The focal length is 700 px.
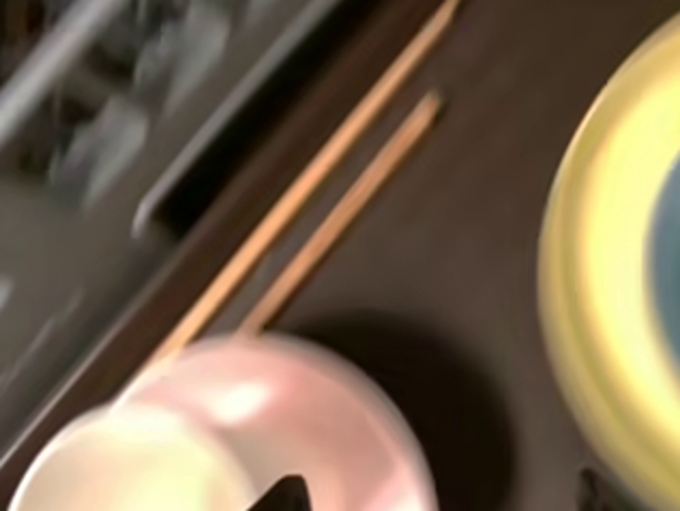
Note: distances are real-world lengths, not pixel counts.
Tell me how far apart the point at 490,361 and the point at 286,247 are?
8.8 centimetres

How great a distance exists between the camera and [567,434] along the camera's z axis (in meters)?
0.23

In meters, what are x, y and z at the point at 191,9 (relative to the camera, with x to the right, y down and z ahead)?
(-0.044, -0.075, 0.222)

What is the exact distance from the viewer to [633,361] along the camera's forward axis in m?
0.22

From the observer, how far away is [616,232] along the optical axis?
0.739 ft

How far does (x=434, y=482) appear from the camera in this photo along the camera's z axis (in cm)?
24.3

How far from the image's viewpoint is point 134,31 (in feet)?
0.69

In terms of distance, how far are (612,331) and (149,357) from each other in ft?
0.57

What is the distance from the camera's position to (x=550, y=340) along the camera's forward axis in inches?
9.31

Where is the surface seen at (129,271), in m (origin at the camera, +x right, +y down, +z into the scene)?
(-0.079, 0.006, 0.277)

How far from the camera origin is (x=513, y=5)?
0.26 metres

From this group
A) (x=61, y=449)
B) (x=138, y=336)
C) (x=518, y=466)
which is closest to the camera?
(x=61, y=449)

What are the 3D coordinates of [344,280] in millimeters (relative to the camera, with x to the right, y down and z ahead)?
(3, 9, 264)

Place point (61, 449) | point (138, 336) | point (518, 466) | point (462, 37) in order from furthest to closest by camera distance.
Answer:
point (138, 336) > point (462, 37) > point (518, 466) > point (61, 449)

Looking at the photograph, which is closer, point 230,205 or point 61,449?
point 61,449

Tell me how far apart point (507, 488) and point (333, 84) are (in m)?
0.16

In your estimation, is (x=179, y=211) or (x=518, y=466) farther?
(x=179, y=211)

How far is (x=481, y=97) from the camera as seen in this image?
0.26 m

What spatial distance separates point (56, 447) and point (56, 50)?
106mm

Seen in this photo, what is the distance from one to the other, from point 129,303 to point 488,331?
0.457 feet

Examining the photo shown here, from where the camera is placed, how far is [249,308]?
27.3 cm

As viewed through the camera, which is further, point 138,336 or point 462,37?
point 138,336

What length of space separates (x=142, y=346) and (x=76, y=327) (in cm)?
2.5
